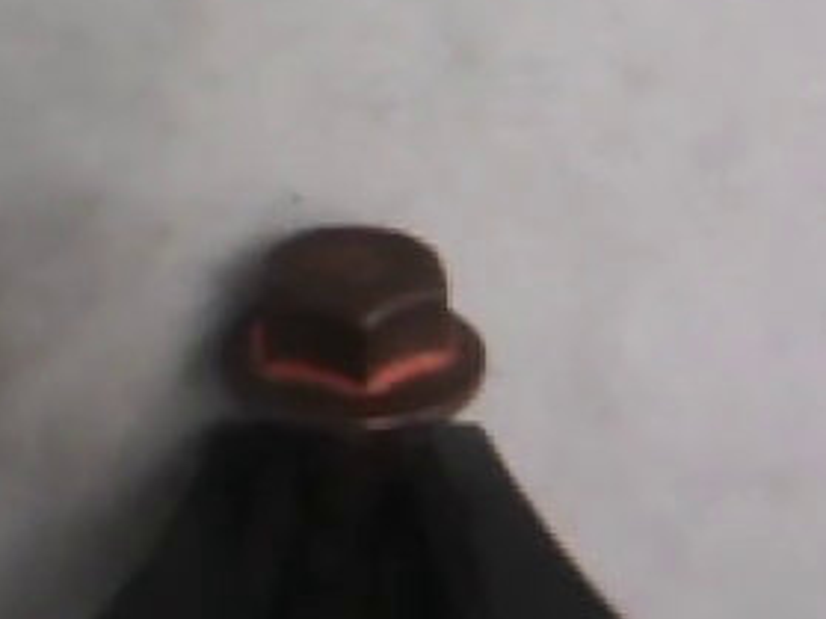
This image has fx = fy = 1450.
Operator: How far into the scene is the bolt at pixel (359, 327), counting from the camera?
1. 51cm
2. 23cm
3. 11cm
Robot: 3
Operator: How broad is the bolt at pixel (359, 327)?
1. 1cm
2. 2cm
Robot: 2
